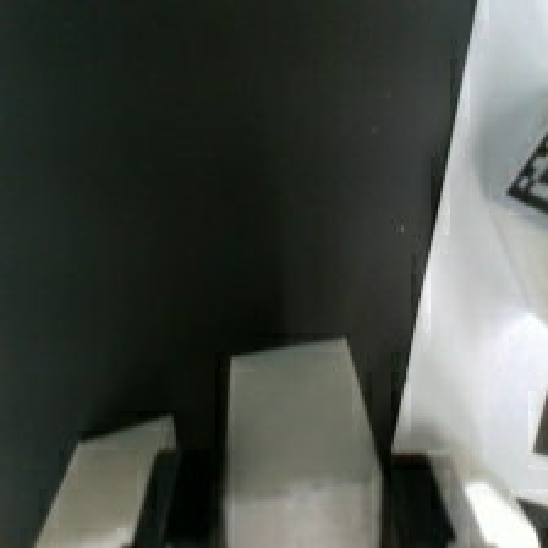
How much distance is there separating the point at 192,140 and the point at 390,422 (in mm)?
84

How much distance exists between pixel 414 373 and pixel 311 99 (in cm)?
6.2

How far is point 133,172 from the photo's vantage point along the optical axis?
114 millimetres

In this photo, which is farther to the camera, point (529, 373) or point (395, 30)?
point (529, 373)

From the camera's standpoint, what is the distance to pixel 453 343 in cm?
13.0

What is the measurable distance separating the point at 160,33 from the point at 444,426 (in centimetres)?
11.6

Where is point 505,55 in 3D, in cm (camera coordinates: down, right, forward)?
(-3.6, 6.9, 11.7)

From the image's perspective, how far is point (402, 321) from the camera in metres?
0.128

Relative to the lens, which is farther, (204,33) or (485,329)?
(485,329)

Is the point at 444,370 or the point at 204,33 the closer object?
the point at 204,33

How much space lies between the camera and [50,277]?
4.61 inches

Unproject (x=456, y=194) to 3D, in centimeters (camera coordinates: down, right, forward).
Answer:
(-1.3, 5.6, 12.3)

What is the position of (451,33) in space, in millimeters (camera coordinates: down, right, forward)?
(-40, 51, 115)

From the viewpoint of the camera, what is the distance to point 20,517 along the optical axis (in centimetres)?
12.8

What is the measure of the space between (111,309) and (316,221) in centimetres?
6.6

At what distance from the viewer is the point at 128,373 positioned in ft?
0.406

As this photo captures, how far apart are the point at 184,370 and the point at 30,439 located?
51 mm

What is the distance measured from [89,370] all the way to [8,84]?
0.170 feet

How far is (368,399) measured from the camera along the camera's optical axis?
0.132 meters

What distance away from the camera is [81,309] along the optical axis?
0.392ft

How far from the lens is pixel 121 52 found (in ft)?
0.358
